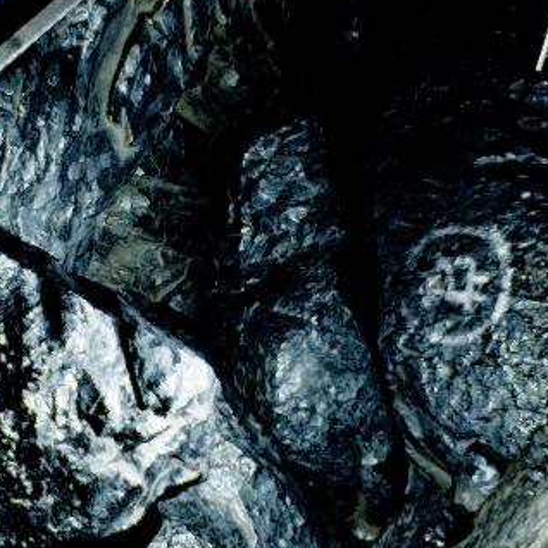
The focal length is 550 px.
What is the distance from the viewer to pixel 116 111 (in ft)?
19.0

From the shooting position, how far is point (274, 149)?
9.19m

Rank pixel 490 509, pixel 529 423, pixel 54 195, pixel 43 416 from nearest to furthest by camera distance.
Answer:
pixel 43 416 → pixel 54 195 → pixel 490 509 → pixel 529 423

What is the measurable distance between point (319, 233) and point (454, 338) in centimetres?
259

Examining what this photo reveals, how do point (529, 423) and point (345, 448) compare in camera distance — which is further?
point (345, 448)

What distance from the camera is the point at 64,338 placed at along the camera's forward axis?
3793 millimetres

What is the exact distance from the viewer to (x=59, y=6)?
254cm

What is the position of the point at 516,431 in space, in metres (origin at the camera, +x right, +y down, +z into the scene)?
(3.10, 2.06, 7.69)

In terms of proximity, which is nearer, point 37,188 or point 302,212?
point 37,188

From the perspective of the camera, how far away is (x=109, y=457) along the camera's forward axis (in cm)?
421

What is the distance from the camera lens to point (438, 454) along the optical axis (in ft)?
27.7

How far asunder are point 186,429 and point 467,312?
4.90 meters

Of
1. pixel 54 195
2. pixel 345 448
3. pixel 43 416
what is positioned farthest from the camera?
pixel 345 448

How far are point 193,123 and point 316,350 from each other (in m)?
4.03

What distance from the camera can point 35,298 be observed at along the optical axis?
11.9 feet

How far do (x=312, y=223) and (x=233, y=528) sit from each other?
4.83 m

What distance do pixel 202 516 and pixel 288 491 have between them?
4.41ft

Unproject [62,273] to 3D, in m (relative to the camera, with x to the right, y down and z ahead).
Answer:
(-1.87, -0.01, 4.65)

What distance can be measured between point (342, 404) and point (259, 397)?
4.15ft

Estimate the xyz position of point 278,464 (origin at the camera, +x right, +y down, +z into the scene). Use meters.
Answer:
(0.02, 2.72, 7.94)

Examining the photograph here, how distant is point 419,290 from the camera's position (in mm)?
8976

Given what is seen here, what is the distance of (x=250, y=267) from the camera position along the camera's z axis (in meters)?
9.57
